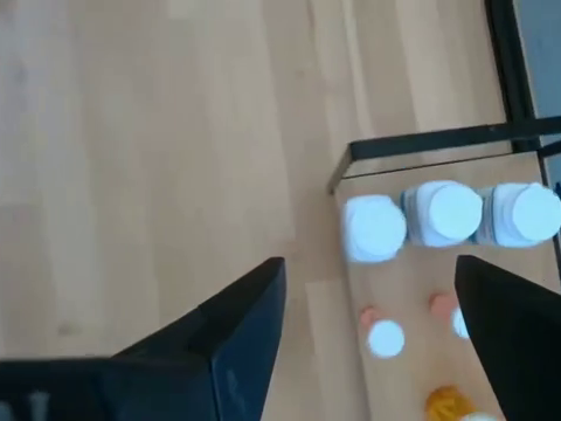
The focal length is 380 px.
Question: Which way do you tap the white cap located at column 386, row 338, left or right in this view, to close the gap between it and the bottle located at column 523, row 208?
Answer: right

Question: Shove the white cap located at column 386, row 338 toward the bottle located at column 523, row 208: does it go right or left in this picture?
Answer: right

